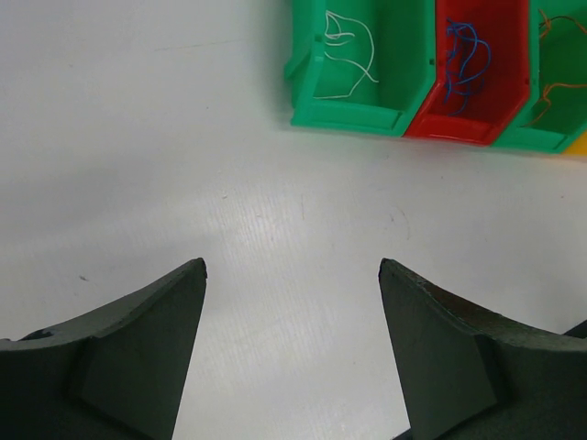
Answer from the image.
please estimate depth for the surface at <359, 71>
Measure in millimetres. 379 mm
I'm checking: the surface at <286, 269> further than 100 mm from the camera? yep
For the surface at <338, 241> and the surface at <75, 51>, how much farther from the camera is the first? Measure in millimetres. 83 mm
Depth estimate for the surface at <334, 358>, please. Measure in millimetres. 370 mm
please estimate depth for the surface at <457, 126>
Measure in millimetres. 377 mm
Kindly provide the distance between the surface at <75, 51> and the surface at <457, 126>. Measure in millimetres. 362 mm
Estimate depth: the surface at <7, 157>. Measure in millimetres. 274 mm
